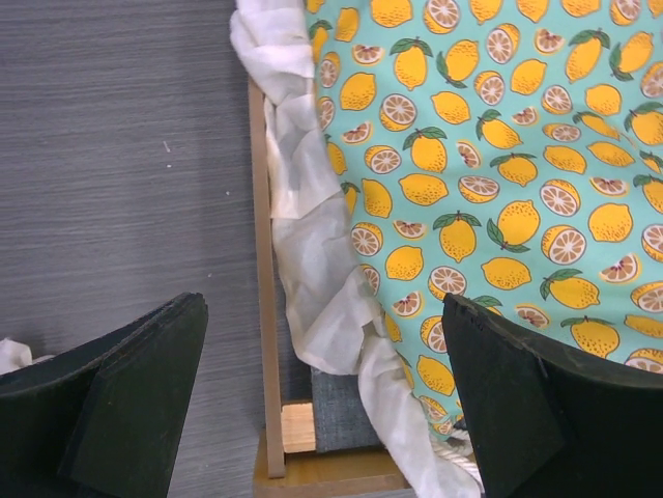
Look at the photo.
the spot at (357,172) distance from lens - 9.0 inches
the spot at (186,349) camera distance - 5.0 inches
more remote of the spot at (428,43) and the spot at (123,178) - the spot at (123,178)
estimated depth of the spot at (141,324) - 4.2 inches
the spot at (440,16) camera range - 9.1 inches
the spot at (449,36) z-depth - 9.2 inches
